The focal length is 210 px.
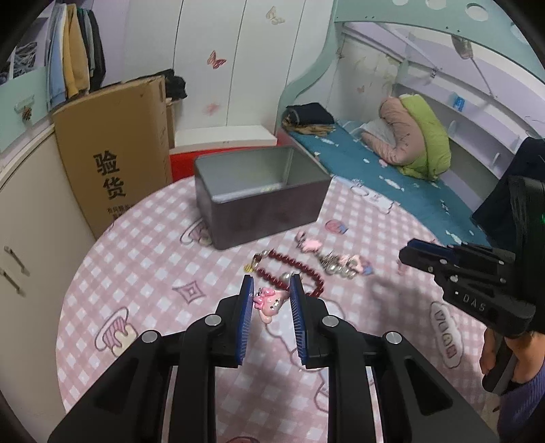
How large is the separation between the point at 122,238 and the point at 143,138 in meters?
0.596

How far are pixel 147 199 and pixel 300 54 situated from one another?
1.541m

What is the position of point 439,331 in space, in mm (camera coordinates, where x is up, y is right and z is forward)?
(-129, 208, 178)

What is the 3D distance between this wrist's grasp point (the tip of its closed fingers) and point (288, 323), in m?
0.074

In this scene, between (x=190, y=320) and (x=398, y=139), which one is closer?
(x=190, y=320)

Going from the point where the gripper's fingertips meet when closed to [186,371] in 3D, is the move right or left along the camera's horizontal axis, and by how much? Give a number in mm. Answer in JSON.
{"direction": "left", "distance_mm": 27}

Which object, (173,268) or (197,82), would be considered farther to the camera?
(197,82)

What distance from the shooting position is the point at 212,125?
135.2 centimetres

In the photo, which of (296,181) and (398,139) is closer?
(296,181)

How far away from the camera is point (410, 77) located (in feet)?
4.289

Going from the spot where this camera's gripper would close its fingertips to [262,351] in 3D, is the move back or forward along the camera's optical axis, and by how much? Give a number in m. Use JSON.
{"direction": "forward", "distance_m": 0.028}

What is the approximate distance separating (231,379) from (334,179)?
35.4cm

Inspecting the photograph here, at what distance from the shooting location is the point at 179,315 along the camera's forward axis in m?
0.168

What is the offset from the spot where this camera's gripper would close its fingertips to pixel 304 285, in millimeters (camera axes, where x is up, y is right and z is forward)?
(-24, 32, 81)

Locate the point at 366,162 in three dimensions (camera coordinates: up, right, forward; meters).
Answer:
(0.416, 0.584, 1.196)

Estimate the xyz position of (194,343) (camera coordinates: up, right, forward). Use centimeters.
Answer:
(-4.1, -2.8, 6.4)

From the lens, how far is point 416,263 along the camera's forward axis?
0.159 m

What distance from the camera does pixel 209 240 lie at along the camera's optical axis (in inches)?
9.28

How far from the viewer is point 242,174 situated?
0.286 metres

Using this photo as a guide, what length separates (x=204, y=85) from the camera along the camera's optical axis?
1109mm

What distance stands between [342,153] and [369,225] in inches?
42.38

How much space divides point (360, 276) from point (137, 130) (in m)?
0.792

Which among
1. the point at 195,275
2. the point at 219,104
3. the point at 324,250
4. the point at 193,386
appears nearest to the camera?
the point at 193,386

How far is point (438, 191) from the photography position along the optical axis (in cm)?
118.3

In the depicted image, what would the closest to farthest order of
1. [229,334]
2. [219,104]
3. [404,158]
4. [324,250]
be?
[229,334] < [324,250] < [404,158] < [219,104]

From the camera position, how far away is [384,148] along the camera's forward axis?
1.282 m

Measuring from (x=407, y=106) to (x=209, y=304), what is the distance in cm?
167.0
